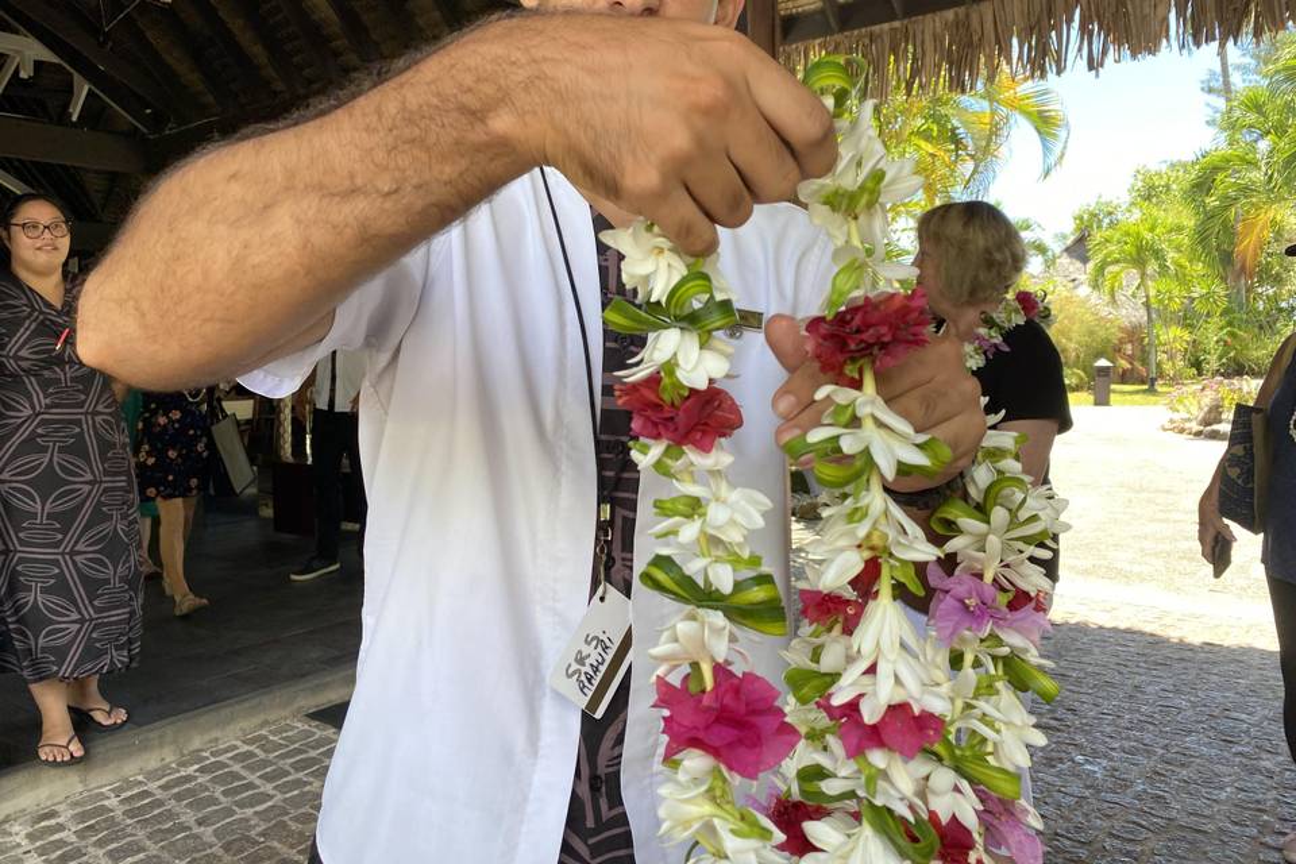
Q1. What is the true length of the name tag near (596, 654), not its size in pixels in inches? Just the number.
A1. 3.5

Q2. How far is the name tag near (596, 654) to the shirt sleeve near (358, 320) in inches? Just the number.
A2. 11.6

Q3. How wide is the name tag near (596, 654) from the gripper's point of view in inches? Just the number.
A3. 1.9

